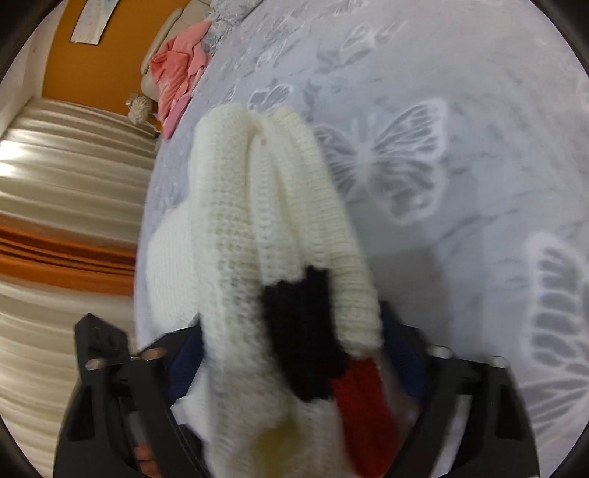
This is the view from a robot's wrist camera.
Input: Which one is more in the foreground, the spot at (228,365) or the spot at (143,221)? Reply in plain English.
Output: The spot at (228,365), by the look of it.
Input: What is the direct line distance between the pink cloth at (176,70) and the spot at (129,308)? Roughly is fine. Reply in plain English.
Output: Looks like 151 cm.
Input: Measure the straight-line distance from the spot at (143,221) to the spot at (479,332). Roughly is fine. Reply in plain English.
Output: approx 113 cm
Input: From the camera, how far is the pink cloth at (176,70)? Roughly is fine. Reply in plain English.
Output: Close to 87 cm.
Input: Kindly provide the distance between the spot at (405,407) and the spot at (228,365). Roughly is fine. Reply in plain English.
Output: roughly 9 cm
